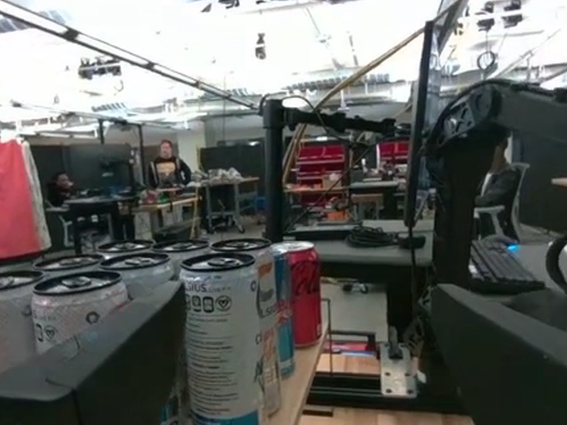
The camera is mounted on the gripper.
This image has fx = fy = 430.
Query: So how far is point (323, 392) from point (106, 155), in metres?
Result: roughly 3.97 meters
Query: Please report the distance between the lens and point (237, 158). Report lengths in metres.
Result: roughly 5.46 meters
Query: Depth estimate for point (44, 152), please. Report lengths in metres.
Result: roughly 4.79 meters
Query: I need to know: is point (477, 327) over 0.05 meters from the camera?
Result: yes
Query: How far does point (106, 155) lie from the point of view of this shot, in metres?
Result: roughly 4.11 meters
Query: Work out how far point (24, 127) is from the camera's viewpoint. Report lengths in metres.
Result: roughly 4.89 meters
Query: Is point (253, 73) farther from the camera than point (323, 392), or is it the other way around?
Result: point (253, 73)
